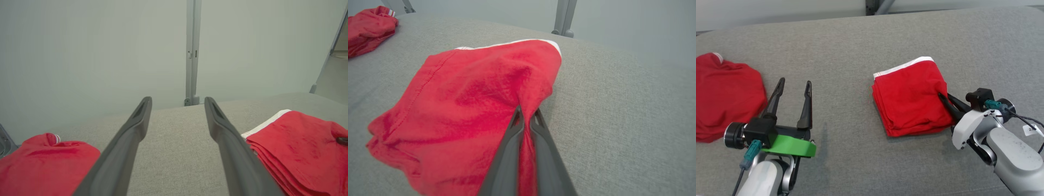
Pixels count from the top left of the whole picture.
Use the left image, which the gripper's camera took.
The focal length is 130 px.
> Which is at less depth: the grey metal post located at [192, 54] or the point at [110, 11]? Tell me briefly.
The nearer one is the point at [110, 11].
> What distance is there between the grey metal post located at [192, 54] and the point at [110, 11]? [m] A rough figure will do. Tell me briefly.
approx 0.41 metres
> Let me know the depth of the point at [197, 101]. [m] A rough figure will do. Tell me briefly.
The camera is 0.80 metres from the point at [197, 101].
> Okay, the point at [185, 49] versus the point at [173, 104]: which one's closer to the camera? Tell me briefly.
The point at [185, 49] is closer.
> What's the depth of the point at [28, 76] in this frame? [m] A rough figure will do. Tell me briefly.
I'd say 0.55 metres.
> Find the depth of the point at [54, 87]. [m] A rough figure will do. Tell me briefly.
0.59 metres, roughly.
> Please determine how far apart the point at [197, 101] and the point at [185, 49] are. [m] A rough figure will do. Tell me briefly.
Around 0.32 metres.
